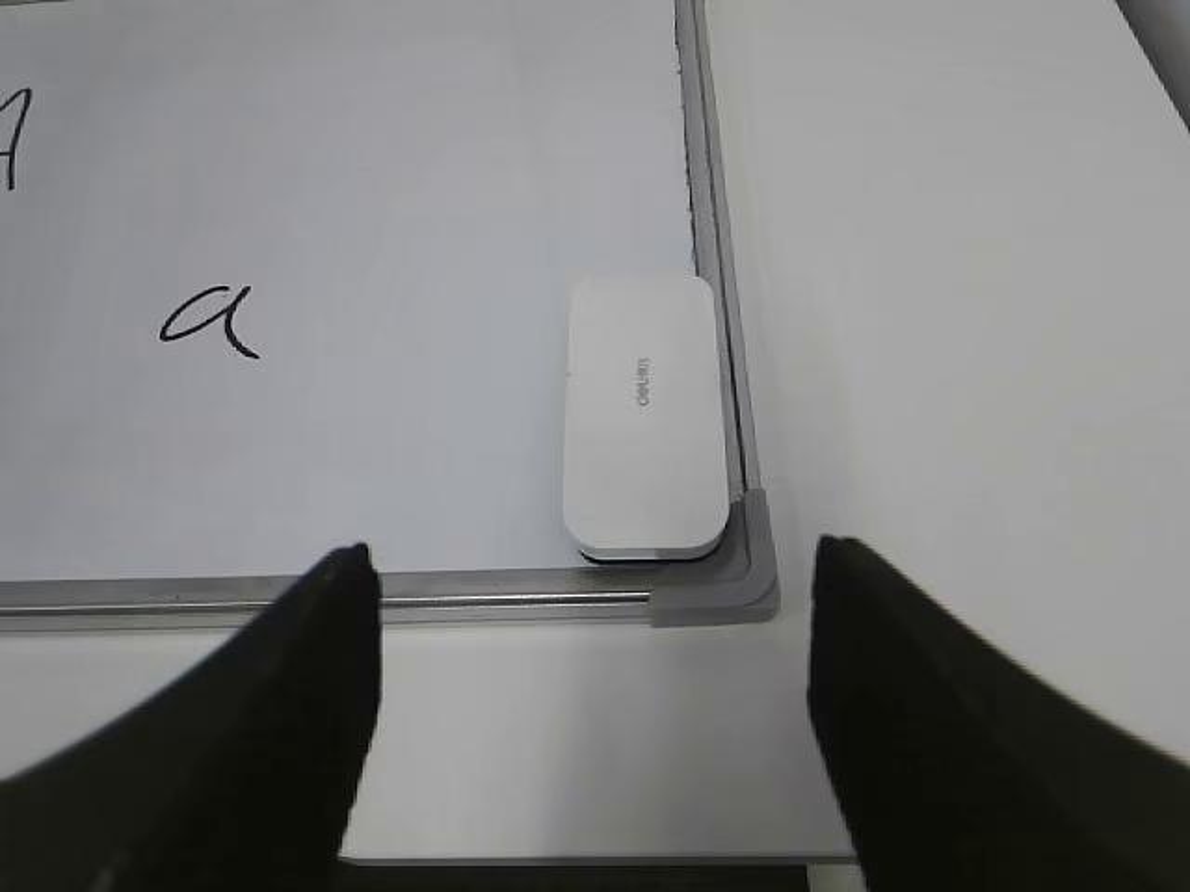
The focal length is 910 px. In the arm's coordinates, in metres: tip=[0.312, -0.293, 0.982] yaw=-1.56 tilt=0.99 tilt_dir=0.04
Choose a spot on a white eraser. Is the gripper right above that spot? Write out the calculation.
White eraser: at (642, 415)
Going straight down, the gripper lands at: (609, 835)
Offset right in the picture: about 0.017 m
Offset up in the picture: about 0.144 m
Picture right, in the arm's axes = (cos(yaw), sin(yaw)) = (cos(-1.56), sin(-1.56)) = (0.011, -1.000)
Picture up, in the arm's axes = (-sin(yaw), cos(yaw)) = (1.000, 0.011)
Move = offset right * picture right + offset up * picture up = 0.017 * (0.011, -1.000) + 0.144 * (1.000, 0.011) = (0.144, -0.015) m
New position = tip + move = (0.312, -0.293) + (0.144, -0.015) = (0.456, -0.308) m
Distance to move = sqrt(0.144^2 + (-0.015)^2) = 0.145 m
Lined up (within 0.02 m)? 0.145 >= 0.02, so no
